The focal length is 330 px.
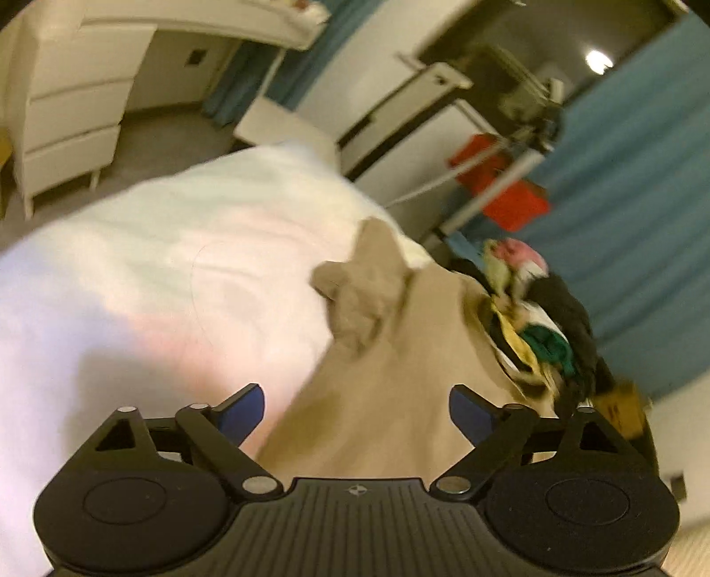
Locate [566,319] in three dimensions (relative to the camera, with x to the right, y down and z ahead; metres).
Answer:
(0.735, 0.031, 1.010)

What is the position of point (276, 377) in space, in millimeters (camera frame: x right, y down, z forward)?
(-63, 50, 240)

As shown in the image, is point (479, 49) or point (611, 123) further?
point (479, 49)

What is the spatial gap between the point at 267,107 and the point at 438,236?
773 mm

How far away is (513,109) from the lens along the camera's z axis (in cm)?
118.8

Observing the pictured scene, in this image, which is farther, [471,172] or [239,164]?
[471,172]

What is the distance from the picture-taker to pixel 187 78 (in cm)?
112.4

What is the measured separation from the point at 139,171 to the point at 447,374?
1.321 metres

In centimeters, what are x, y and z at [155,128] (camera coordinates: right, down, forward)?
(-96.6, -86.6, 116.0)

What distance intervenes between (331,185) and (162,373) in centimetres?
31.7

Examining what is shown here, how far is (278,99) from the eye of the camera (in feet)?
4.346

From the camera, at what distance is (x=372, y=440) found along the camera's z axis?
0.257 metres

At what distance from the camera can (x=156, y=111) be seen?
1.200m

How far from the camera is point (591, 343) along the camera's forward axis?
101.8cm

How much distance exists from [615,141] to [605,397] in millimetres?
1284

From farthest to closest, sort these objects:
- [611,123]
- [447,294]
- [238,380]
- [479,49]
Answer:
1. [479,49]
2. [611,123]
3. [447,294]
4. [238,380]

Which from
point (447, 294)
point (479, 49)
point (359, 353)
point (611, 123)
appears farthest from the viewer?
point (479, 49)

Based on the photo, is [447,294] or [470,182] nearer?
[447,294]

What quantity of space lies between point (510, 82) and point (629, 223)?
833 mm

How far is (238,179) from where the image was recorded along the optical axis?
31.9cm

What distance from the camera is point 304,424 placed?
0.763ft

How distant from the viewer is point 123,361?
0.532 ft

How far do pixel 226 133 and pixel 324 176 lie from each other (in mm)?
1473
